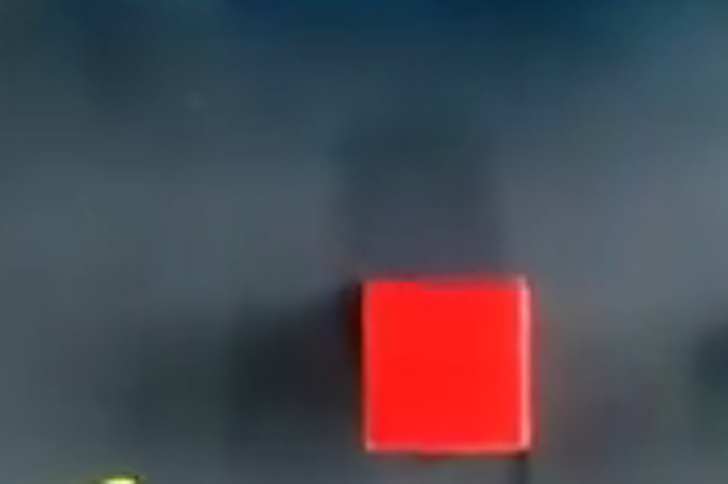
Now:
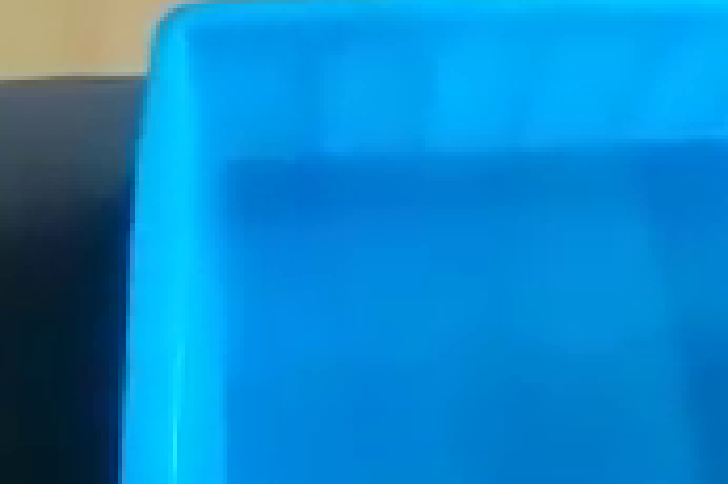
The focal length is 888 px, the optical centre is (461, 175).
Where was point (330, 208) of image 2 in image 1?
out of view
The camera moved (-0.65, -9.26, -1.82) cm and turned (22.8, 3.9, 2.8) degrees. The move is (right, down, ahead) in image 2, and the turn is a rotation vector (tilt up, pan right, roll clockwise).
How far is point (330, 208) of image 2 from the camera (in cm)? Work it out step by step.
Match in image 1: out of view, so can't triangulate
Depth ≈ 26.9 cm
